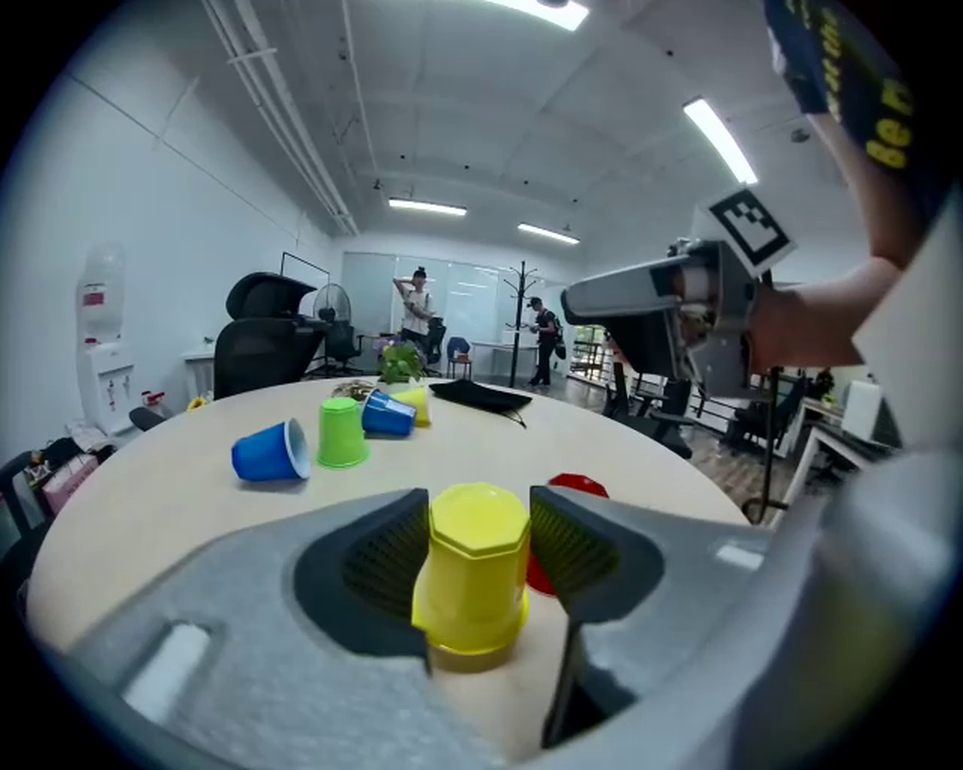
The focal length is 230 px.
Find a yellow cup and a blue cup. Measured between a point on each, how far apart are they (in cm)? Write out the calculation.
Yellow cup: at (416, 397), depth ≈ 39.4 cm
Blue cup: at (385, 415), depth ≈ 33.9 cm
Gap across the image ≈ 4.2 cm
Depth gap = 39.4 - 33.9 = 5.5 cm
Straight-line distance = sqrt(gap across the image^2 + depth gap^2) = sqrt(4.2^2 + 5.5^2) = 6.9 cm
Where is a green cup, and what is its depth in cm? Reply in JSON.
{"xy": [342, 447], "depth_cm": 25.2}
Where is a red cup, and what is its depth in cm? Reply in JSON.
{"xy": [563, 480], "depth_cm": 15.9}
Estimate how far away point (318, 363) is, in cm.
357.8
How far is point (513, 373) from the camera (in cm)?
255.7
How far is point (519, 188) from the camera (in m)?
3.42
